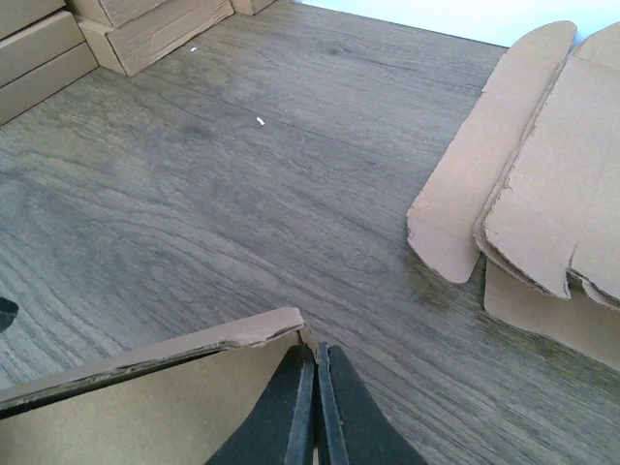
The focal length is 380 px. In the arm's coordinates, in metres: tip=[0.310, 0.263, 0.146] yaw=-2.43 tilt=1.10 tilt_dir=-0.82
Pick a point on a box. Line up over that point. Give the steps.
Box: pixel (165, 402)
Where the gripper would land: (314, 368)
Error right in the image ≈ -0.038 m
Error up in the image ≈ -0.007 m
Image right, in the arm's axes = (cos(yaw), sin(yaw)) = (cos(-2.43), sin(-2.43)) = (-0.757, -0.653)
Image up, in the arm's axes = (-sin(yaw), cos(yaw)) = (0.653, -0.757)
Move = error right × image right + error up × image up = -0.038 × (-0.757, -0.653) + (-0.007) × (0.653, -0.757) = (0.024, 0.030) m
New position = tip + move = (0.310, 0.263) + (0.024, 0.030) = (0.334, 0.293) m
Length of the move = √(0.024² + 0.030²) = 0.038 m
Lined up before the move (within 0.02 m)? 0.038 ≥ 0.02, so no
